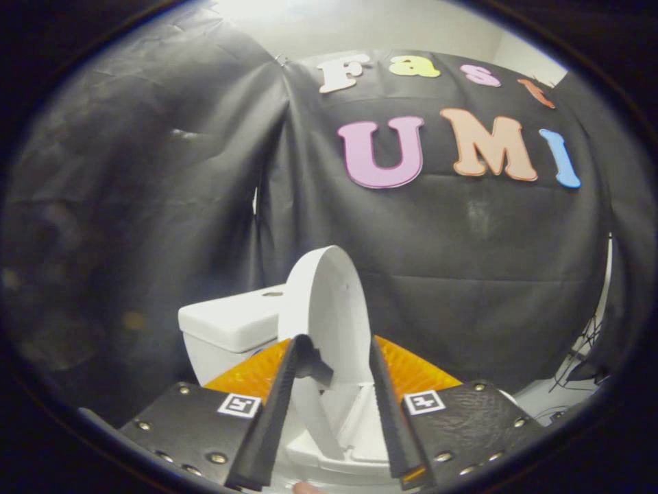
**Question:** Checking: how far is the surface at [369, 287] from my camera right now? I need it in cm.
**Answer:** Close to 80.4 cm.

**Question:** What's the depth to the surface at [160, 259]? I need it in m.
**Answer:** The surface at [160, 259] sits about 0.431 m away.

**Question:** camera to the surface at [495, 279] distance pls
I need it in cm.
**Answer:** It's 61.5 cm away.

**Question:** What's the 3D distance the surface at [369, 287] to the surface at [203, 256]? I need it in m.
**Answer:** Straight line: 0.572 m.

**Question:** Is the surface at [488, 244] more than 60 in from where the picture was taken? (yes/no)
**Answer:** no

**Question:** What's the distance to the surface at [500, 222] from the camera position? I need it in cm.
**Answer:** Somewhere near 62.0 cm.

